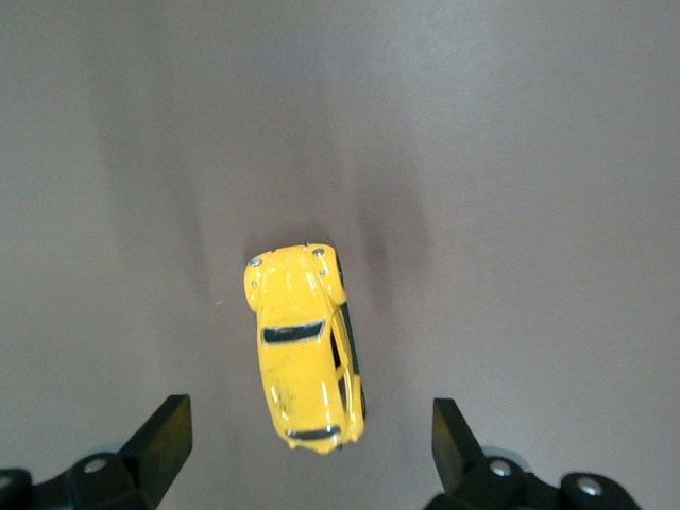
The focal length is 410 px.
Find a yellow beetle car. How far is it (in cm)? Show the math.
Pixel: (293, 284)
Opposite edges: (287, 248), (326, 452)
Size in the image = √((326 - 287)² + (452 - 248)²) = 208 px
Real size ≈ 9.9 cm
Distance from the camera = focal length · real size / size in the image = 410 · 9.9 / 208 = 19.5 cm
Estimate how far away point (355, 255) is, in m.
0.210
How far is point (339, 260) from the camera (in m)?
0.210
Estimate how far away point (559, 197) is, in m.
0.196
